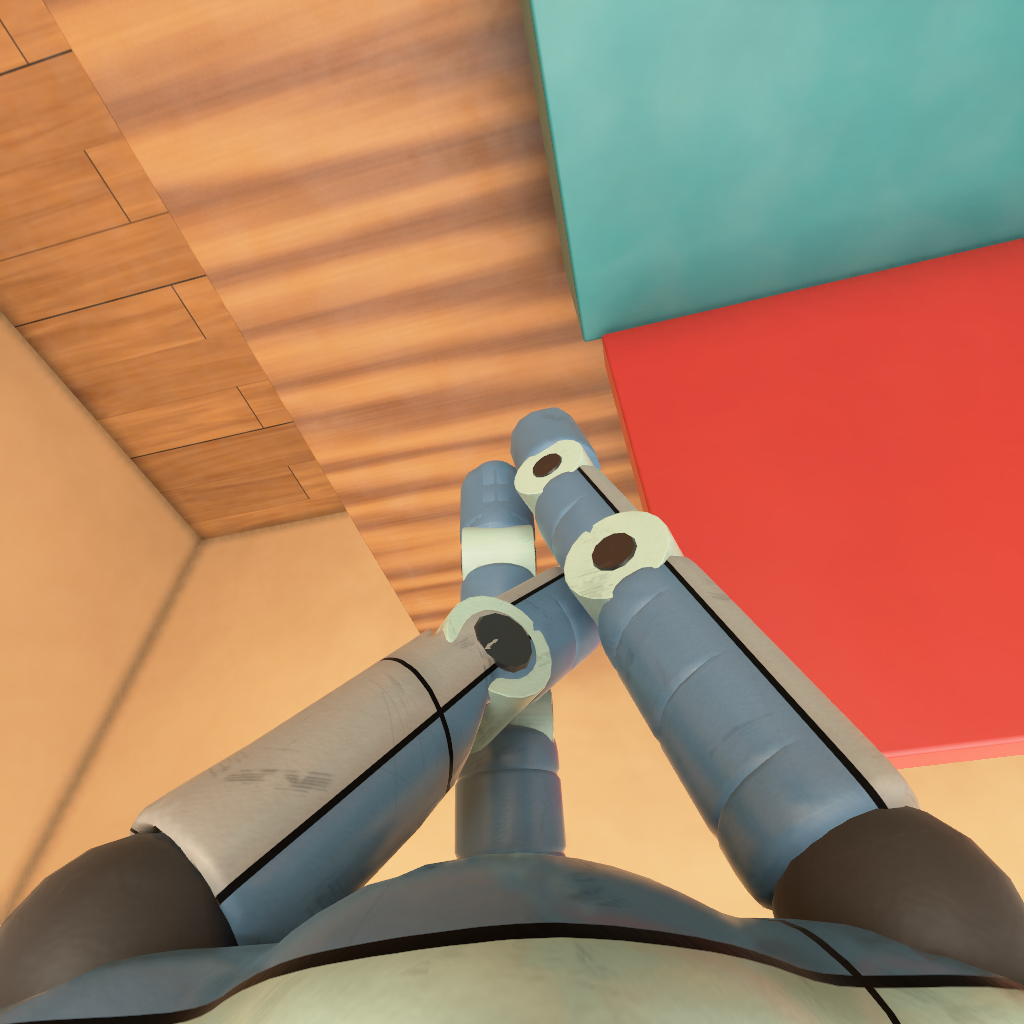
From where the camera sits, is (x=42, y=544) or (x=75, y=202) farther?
(x=42, y=544)

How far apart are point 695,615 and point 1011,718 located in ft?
0.619

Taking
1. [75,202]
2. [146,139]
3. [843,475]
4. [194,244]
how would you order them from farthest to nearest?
[75,202]
[194,244]
[146,139]
[843,475]

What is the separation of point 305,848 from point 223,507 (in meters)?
1.838

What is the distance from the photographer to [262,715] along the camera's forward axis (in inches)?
48.96

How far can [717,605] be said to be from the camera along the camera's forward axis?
71 millimetres

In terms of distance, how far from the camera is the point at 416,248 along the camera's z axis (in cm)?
42.5

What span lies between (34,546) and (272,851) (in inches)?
62.03

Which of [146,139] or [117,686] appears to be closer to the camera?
[146,139]

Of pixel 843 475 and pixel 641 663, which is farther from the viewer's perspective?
pixel 843 475

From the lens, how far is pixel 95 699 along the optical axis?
1.316 metres

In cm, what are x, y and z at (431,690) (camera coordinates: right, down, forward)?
(-1.0, 2.2, 7.0)

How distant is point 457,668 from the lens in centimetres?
7.4

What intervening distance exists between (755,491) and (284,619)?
4.590 feet

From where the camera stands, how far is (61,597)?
4.204 feet

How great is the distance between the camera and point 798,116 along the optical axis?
0.275 meters

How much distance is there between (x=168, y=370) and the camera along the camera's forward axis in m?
1.379

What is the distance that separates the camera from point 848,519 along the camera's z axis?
0.238 metres

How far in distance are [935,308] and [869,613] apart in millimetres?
189

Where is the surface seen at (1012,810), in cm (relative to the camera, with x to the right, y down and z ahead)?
(72.7, 43.3, 82.0)

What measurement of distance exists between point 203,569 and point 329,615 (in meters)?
0.525

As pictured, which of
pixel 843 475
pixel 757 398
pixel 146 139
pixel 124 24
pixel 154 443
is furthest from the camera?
pixel 154 443

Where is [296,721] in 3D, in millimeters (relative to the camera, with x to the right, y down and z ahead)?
(-24, 23, 63)
